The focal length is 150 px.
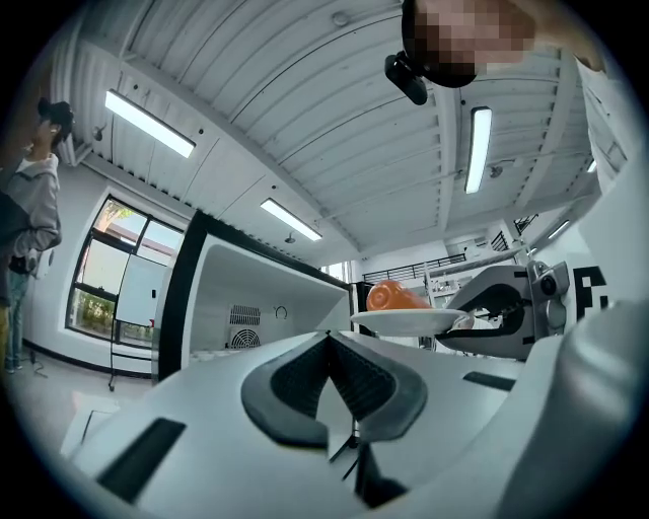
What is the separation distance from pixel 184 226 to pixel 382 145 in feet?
10.929

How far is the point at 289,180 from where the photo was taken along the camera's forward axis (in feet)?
5.974

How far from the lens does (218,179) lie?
1.761 metres

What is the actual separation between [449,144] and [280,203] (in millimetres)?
2378

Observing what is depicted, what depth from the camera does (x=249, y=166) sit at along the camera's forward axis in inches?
64.98

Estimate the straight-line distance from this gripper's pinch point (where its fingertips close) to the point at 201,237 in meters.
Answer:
0.164

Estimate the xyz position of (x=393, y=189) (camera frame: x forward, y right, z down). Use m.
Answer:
(2.002, 0.992, -1.022)

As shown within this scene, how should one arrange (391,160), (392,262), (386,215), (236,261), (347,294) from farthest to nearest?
(392,262) > (386,215) > (391,160) > (347,294) > (236,261)

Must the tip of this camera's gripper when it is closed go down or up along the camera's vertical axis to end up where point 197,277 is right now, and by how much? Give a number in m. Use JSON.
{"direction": "up", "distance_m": 0.035}

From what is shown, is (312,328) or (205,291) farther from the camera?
(312,328)

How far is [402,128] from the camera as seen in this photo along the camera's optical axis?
3.984ft

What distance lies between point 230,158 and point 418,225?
3439 mm

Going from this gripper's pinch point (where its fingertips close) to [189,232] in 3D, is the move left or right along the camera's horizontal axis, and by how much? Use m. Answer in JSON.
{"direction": "left", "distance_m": 0.151}

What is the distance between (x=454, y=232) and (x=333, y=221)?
251.4cm

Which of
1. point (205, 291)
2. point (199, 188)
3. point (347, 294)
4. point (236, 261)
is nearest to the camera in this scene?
point (236, 261)

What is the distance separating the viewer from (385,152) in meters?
1.512

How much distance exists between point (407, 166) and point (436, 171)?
471 millimetres

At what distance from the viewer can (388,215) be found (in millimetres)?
2626

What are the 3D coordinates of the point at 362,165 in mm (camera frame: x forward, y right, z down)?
(1707, 460, -1168)

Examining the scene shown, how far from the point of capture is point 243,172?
172.2 cm

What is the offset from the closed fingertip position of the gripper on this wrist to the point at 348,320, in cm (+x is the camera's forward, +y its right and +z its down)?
(29.1, 5.4, 11.6)

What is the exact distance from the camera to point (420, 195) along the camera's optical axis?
6.906ft

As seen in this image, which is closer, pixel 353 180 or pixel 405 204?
pixel 353 180

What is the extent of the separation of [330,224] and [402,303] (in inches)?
101.55

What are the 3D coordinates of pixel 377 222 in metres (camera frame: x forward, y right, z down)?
(2.818, 1.004, -0.710)

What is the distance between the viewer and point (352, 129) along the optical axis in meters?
1.281

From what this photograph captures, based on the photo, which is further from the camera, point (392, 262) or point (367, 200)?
point (392, 262)
